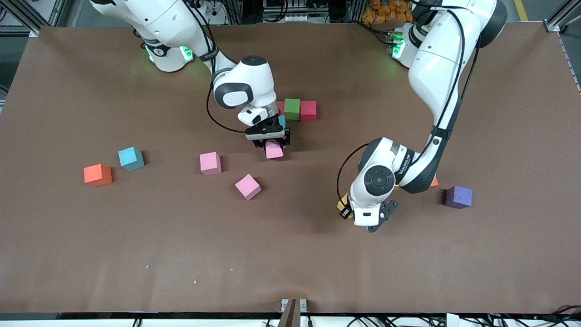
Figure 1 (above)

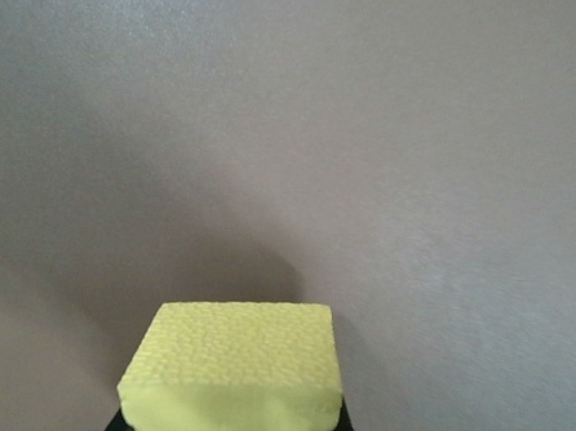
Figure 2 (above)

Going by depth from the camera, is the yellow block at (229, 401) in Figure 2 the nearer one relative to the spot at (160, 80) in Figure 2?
Yes.
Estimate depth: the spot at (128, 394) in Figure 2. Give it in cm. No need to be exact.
12 cm.
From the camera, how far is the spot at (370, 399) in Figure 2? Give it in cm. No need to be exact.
20 cm.
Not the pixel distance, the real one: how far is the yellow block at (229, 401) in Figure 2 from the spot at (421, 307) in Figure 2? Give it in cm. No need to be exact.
10 cm.
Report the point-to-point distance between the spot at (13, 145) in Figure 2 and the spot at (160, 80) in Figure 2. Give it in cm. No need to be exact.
6 cm.
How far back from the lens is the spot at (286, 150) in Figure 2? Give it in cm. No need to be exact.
19 cm.
